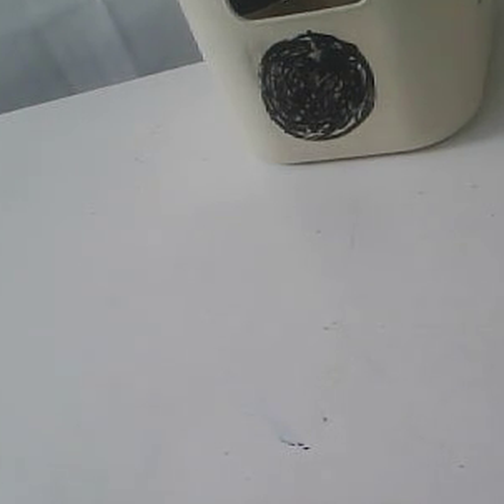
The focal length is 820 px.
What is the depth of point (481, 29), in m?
0.455
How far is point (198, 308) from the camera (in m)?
0.418
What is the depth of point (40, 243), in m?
0.513
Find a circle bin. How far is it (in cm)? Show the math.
Pixel: (331, 74)
Edges: (218, 76), (484, 76)
Size in pixels = 484 − 218 = 266 px
Physical size ≈ 15.3 cm
Depth = focal length × physical size ÷ size in pixels = 820 × 15.3 ÷ 266 = 47.2 cm
